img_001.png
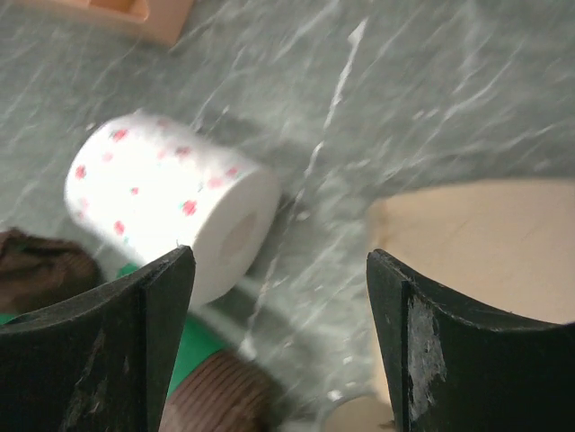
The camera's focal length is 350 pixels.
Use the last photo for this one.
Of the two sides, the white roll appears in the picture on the left.
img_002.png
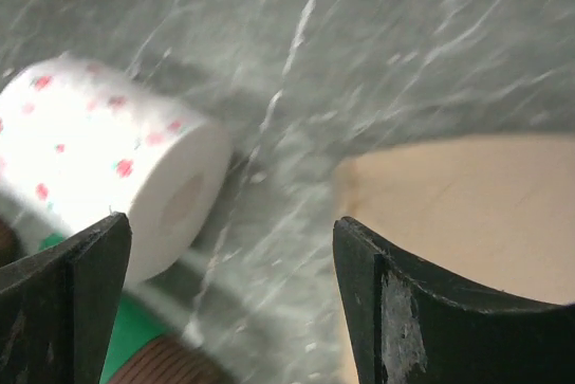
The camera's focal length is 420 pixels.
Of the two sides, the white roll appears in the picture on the left.
